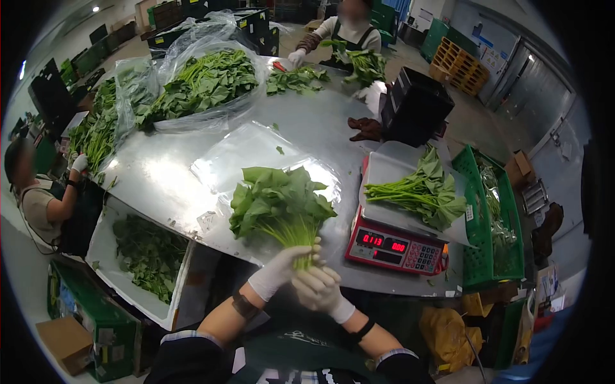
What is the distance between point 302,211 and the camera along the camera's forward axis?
17.12 inches

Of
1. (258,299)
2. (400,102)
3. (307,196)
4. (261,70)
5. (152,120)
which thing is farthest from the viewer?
(261,70)

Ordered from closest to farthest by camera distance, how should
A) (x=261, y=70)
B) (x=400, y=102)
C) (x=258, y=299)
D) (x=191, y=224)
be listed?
(x=258, y=299), (x=191, y=224), (x=400, y=102), (x=261, y=70)

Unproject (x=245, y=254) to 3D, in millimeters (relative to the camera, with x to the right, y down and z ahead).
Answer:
(-135, 170, 482)

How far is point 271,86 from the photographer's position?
32.60 inches

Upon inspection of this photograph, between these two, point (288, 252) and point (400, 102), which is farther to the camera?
point (400, 102)

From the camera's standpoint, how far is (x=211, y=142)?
659mm

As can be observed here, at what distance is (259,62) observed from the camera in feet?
2.996

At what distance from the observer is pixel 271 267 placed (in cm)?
39.6

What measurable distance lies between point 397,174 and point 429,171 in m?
0.108

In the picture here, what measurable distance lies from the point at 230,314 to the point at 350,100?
959mm

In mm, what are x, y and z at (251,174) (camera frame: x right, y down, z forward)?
(-112, -36, 472)

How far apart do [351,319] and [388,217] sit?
0.880 ft

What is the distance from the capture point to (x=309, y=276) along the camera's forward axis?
0.351 metres

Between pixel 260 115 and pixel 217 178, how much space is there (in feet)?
1.063

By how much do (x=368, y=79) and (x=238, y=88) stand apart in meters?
0.589

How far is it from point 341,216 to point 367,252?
0.138 meters

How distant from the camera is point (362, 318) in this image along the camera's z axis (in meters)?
0.388

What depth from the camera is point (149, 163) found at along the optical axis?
0.587m

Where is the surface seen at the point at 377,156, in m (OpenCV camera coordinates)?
(0.235, -0.095, 0.539)

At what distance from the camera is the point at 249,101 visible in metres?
0.785

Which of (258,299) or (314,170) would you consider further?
(314,170)

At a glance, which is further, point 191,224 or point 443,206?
point 191,224
